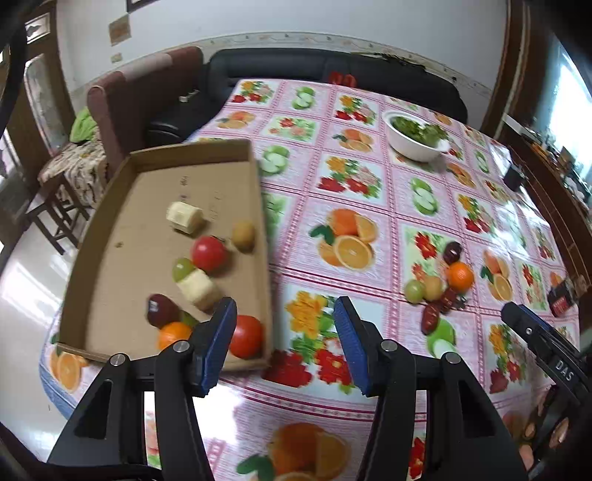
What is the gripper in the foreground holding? The gripper isn't holding anything; its black fingers are open and empty.
State how much farther from the camera the point at <424, 230> is than the point at <254, 227>. Answer in cm. ~3.8 centimeters
Which object has the greater depth, the cardboard tray located at <111, 237> or the point at <175, 321>? The cardboard tray located at <111, 237>
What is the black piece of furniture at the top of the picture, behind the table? A black sofa
Give me the range from the camera to the tomato located at <246, 336>. Answer in cm. ~15.7 centimeters
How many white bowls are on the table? One
